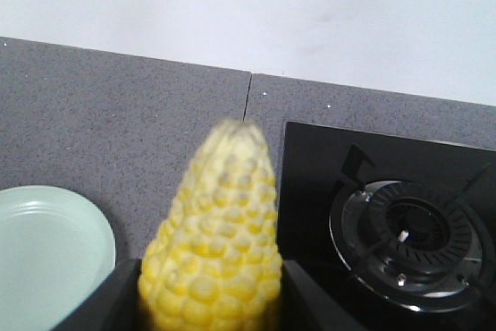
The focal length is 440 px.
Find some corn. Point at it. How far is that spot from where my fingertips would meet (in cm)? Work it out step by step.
Where the fingertips would meet: pixel (210, 290), depth ~ 12.0 cm
Corn: pixel (208, 281), depth ~ 9.4 cm
Forward = object depth - fingertip depth = 9.4 - 12.0 = -2.6 cm
Right of the fingertips ~ 0.0 cm
Down from the fingertips ~ -0.8 cm
Straight-line distance = sqrt(forward**2 + right**2 + down**2) = sqrt((-2.6)**2 + 0.0**2 + (-0.8)**2) = 2.7 cm
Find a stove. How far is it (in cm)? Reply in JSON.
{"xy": [387, 220], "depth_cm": 49.5}
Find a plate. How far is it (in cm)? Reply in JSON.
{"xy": [24, 253], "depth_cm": 47.6}
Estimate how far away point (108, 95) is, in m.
0.66
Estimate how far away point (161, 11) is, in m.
0.65
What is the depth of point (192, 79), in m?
0.69
